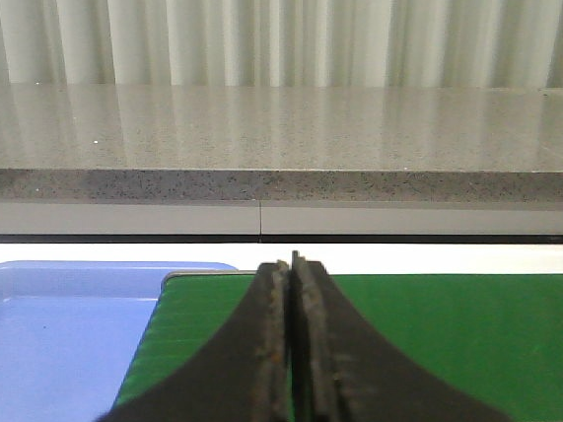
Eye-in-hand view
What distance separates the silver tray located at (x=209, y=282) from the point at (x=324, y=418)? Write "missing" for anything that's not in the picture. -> missing
What's the distance from my viewpoint to the blue tray located at (x=51, y=342)? Write "missing" for anything that's not in the picture. -> 424mm
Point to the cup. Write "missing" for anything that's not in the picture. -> missing
